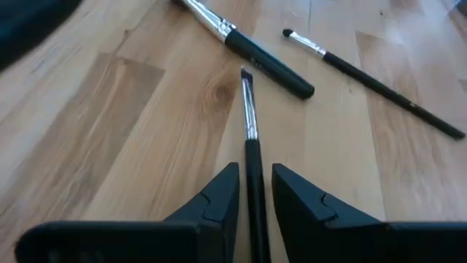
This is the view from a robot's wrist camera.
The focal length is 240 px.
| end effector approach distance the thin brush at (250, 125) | 1.0 inches |
